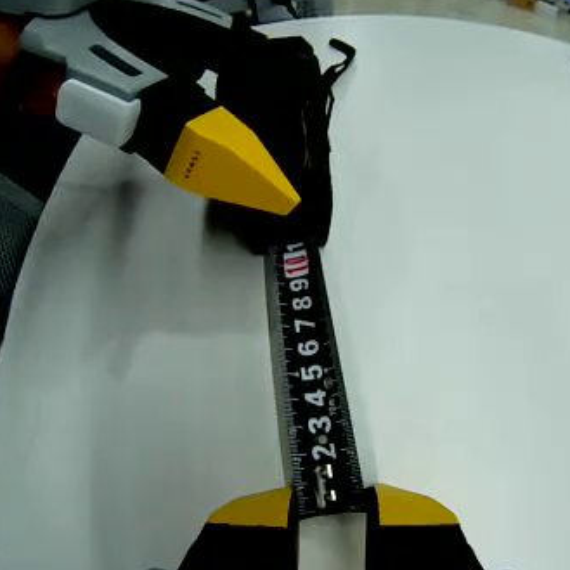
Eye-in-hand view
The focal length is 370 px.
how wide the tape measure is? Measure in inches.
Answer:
0.9
